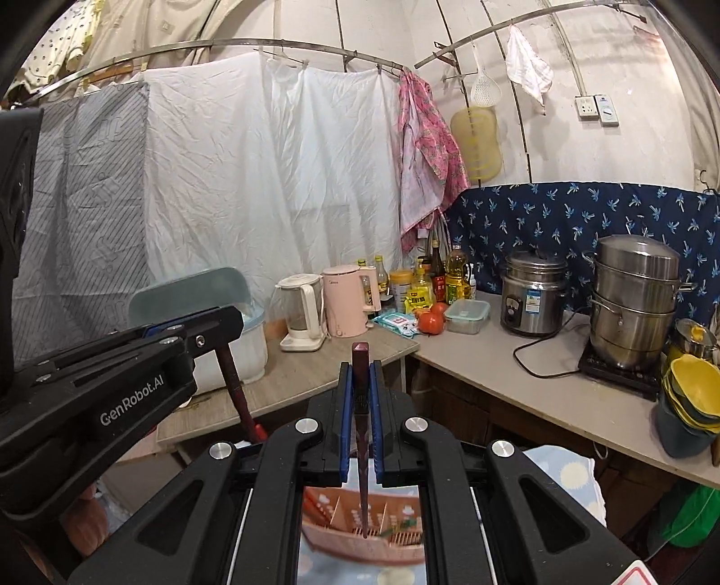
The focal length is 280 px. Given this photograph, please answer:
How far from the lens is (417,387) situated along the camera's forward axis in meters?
1.04

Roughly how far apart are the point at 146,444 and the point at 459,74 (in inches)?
78.53

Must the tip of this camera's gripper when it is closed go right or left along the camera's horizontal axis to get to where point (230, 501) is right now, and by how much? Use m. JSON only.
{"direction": "left", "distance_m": 0.033}

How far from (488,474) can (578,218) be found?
3.648 feet

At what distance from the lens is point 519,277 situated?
2.648 feet

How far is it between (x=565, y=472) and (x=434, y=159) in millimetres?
1227

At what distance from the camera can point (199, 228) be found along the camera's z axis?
77.8cm

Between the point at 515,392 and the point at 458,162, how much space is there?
1053 millimetres

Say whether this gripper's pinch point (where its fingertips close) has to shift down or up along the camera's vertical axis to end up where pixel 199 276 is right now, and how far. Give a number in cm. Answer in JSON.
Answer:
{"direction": "up", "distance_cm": 11.3}

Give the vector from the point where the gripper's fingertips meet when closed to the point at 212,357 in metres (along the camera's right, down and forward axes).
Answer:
(-0.383, 0.103, 0.502)

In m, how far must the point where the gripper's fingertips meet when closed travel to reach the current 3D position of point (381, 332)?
0.85

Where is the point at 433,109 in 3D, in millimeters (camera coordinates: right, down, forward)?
(354, -961, 1115)

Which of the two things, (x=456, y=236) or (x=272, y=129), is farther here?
(x=456, y=236)

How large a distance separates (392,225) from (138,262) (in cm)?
102.7

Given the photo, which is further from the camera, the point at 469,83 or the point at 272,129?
the point at 469,83

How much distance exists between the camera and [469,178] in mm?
1229

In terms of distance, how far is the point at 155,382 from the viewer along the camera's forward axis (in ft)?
0.20

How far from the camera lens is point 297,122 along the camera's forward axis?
893 mm

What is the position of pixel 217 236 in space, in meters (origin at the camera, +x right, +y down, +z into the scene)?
(-0.476, -0.219, 0.818)

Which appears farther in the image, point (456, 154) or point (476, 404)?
point (456, 154)

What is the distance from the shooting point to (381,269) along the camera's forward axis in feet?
3.86

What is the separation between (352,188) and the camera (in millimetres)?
1084

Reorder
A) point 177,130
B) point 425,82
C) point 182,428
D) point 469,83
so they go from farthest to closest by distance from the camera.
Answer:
point 425,82 → point 469,83 → point 177,130 → point 182,428

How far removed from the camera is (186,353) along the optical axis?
0.252 feet

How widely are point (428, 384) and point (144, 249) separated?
112.6 cm

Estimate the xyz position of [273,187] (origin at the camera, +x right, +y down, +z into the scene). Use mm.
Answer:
(-302, -396, 868)

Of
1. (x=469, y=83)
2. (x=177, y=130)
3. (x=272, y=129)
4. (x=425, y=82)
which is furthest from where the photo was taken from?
(x=425, y=82)
